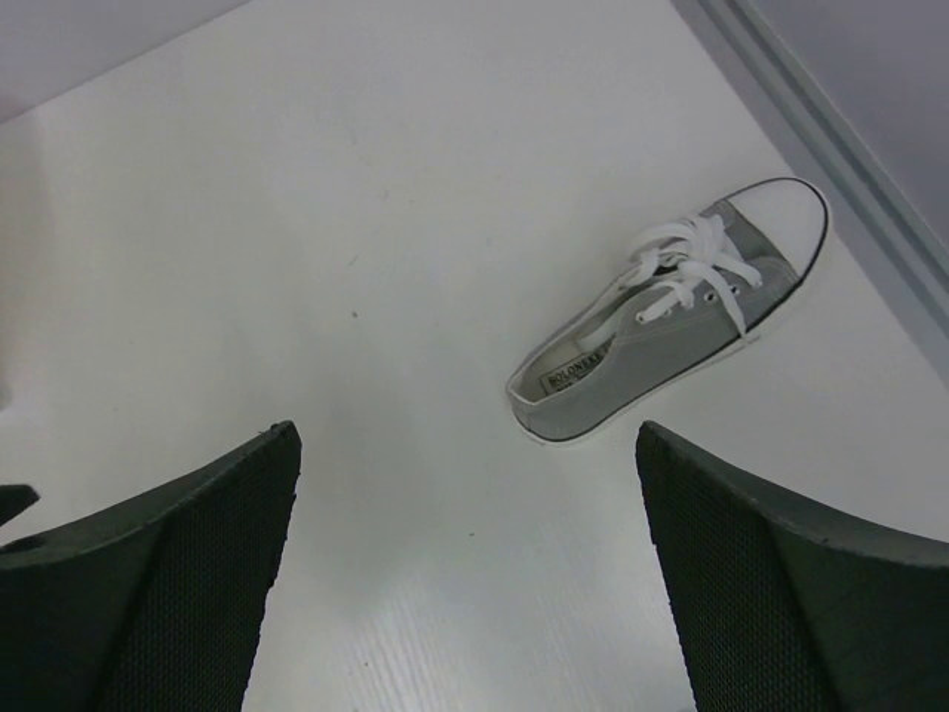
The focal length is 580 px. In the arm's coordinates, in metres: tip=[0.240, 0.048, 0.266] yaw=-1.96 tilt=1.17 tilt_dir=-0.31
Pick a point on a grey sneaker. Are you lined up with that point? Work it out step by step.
Grey sneaker: pixel (709, 275)
Where the gripper would land if lowered vertically: (541, 498)
Gap right in the image ~ 0.108 m
Gap up in the image ~ 0.118 m
Image right, in the arm's axes = (cos(yaw), sin(yaw)) = (cos(-1.96), sin(-1.96)) = (-0.379, -0.925)
Image up, in the arm's axes = (-sin(yaw), cos(yaw)) = (0.925, -0.379)
Move = gap right * image right + gap up * image up = 0.108 * (-0.379, -0.925) + 0.118 * (0.925, -0.379) = (0.068, -0.145) m
Target = tip + move = (0.240, 0.048) + (0.068, -0.145) = (0.308, -0.097) m
Length of the move = sqrt(0.068**2 + (-0.145)**2) = 0.160 m
Lined up (within 0.02 m)? 0.160 >= 0.02, so no
